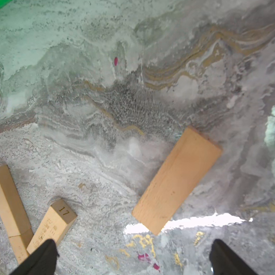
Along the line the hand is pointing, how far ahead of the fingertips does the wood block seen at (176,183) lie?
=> 3.4 cm
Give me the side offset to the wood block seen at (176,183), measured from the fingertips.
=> right 2.9 cm
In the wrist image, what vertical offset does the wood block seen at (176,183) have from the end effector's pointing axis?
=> up 1.6 cm
